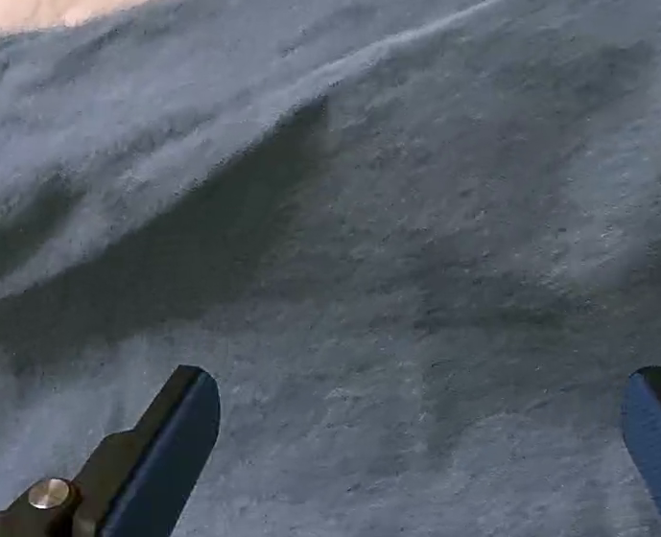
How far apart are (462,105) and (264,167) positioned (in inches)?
2.29

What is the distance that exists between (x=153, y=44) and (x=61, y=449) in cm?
15.5

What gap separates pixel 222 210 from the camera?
0.552 feet

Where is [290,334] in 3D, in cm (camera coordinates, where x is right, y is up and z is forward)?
(-1.3, -2.0, 18.0)

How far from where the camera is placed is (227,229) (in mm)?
171

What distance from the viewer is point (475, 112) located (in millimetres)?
155

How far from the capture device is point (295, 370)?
0.182 metres

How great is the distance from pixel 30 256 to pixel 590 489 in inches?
7.84

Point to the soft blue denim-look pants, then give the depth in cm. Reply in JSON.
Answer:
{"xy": [413, 183], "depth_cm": 15.9}

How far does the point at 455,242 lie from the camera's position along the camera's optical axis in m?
0.162

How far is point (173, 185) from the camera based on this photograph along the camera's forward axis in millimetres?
166

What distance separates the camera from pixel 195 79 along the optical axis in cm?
17.1

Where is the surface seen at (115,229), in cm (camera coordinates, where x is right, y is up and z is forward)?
(-6.7, 1.1, 17.3)

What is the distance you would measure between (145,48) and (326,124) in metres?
0.074

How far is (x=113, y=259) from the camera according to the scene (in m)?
0.178
